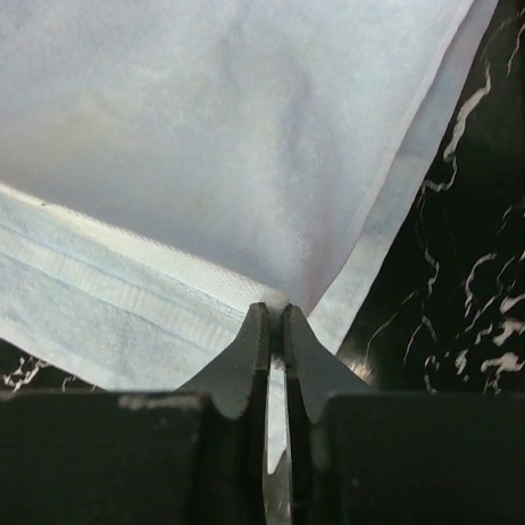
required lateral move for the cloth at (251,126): Left
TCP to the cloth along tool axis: 16.0 centimetres
